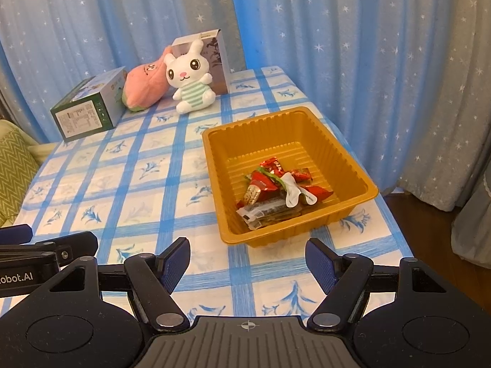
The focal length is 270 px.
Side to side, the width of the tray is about 21.4 cm.
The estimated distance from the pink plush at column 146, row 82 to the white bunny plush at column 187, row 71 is 16.9 cm.
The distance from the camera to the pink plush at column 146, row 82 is 72.3 cm.
